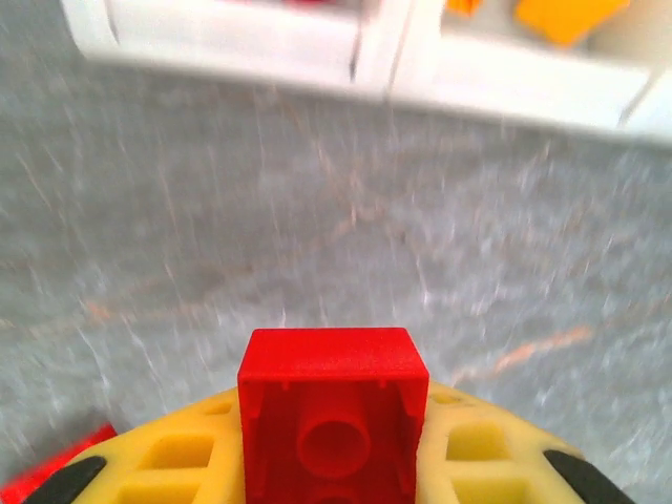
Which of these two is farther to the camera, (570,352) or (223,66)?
(570,352)

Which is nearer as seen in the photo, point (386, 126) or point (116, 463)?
point (116, 463)

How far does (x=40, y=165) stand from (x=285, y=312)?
0.12 metres

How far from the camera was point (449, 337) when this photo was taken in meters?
0.20

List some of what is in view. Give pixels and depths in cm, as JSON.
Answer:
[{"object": "held red brick", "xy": [334, 410], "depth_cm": 6.1}]

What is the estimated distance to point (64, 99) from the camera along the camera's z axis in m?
0.18

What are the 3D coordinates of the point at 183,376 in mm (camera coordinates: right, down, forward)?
(-66, 55, 184)

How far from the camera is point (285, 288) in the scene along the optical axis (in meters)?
0.19

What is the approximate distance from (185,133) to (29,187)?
0.07 meters

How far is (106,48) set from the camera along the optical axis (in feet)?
0.49

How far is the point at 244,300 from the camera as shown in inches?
7.41

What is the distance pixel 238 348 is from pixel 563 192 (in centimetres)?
17.8

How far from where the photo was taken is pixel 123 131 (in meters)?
0.18

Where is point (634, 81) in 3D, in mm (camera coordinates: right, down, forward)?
(123, -69, 166)

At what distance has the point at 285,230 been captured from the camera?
0.627 feet

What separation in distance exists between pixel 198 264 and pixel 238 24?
99mm

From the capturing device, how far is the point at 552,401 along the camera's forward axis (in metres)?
0.21

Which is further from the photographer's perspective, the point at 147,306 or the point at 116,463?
the point at 147,306
